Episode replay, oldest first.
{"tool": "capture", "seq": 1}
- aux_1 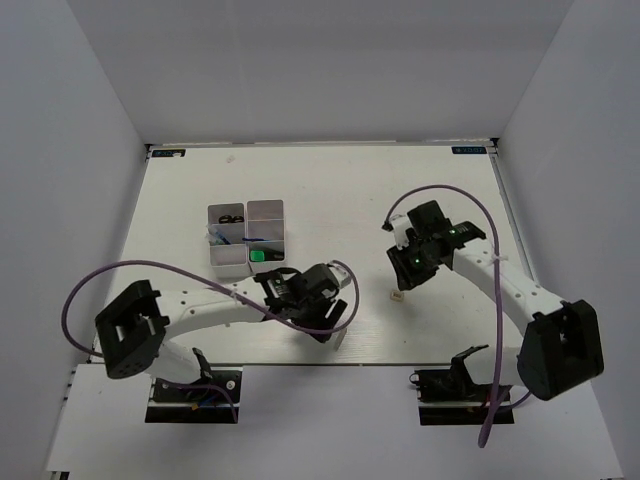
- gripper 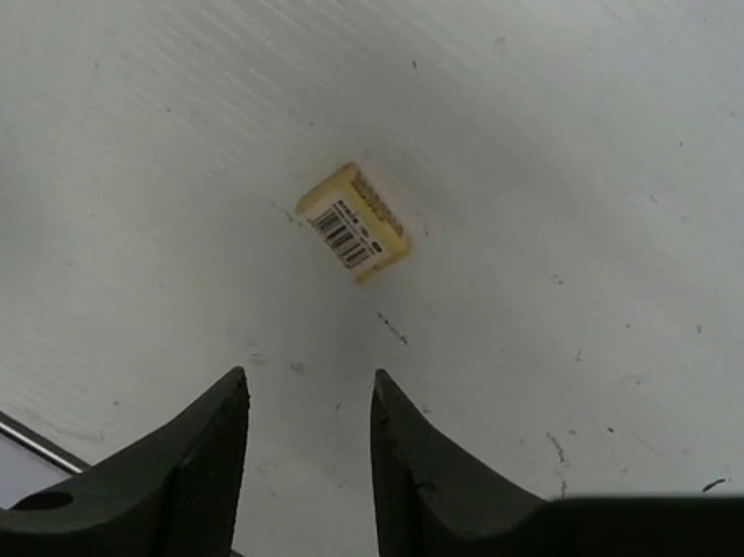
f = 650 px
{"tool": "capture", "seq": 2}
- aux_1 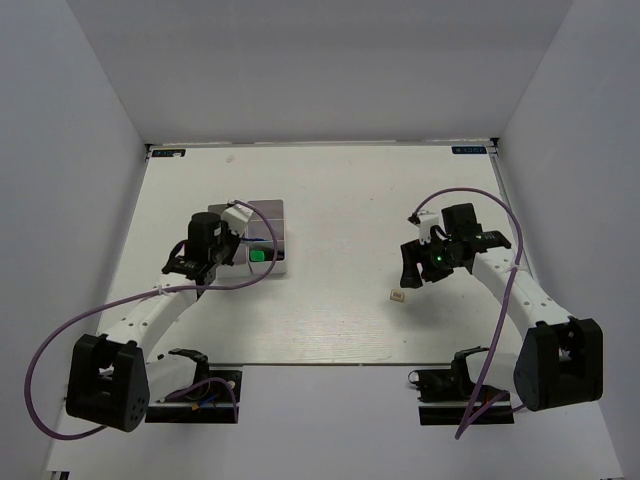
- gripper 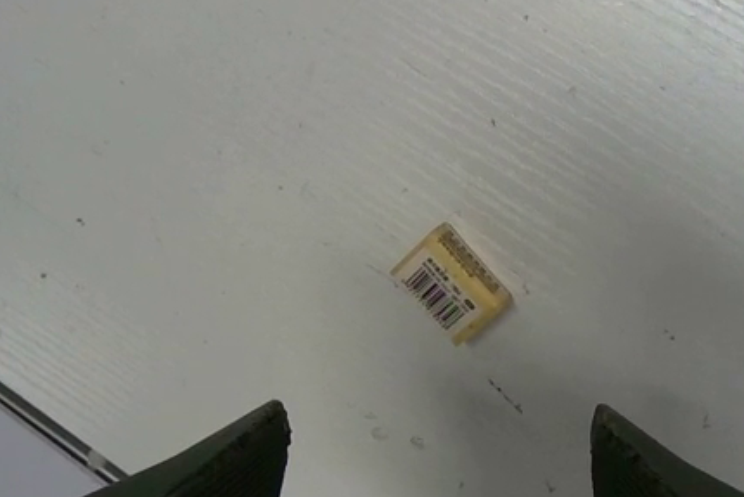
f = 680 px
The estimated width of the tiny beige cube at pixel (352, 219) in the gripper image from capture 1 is 23 millimetres.
